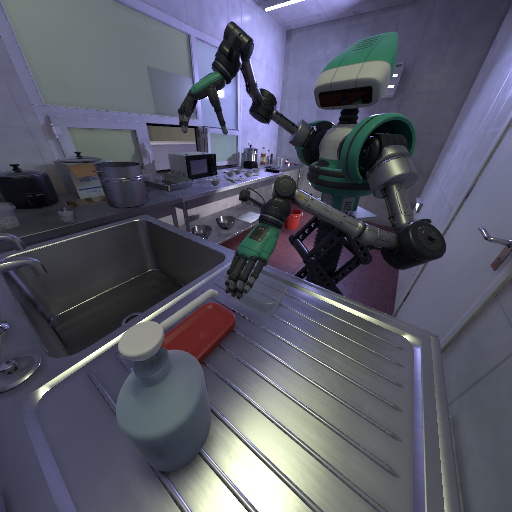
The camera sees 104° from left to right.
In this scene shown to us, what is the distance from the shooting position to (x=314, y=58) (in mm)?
3024

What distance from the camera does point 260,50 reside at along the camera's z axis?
2783 millimetres

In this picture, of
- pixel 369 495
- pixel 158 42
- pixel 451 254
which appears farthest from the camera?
pixel 158 42

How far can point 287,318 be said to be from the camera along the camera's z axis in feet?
1.582

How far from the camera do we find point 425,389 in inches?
13.82

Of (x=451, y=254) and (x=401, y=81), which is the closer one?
(x=451, y=254)

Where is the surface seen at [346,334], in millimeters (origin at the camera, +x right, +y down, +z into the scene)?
(206, 179, 450)

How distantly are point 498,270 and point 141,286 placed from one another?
4.485 ft

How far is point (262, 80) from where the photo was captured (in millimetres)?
3005

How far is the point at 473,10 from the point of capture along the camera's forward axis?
2.109m

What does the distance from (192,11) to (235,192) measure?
1.754 metres

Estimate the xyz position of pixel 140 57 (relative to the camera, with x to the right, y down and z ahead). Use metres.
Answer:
(-1.020, -1.754, 1.742)

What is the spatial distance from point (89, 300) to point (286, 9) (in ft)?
13.000

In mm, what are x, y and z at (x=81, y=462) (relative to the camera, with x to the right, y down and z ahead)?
(-232, 275, 263)

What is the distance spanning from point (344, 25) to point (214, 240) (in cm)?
344.6

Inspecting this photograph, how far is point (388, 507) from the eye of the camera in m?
0.241

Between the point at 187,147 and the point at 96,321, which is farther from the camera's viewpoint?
the point at 187,147

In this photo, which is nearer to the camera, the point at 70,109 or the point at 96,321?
the point at 96,321

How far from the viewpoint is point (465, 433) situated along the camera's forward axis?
19.30 inches

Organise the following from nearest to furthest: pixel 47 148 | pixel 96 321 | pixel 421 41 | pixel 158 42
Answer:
pixel 96 321
pixel 47 148
pixel 158 42
pixel 421 41

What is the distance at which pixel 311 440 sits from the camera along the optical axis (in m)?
0.291

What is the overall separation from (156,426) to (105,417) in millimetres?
189

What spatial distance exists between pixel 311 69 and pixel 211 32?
5.676 feet
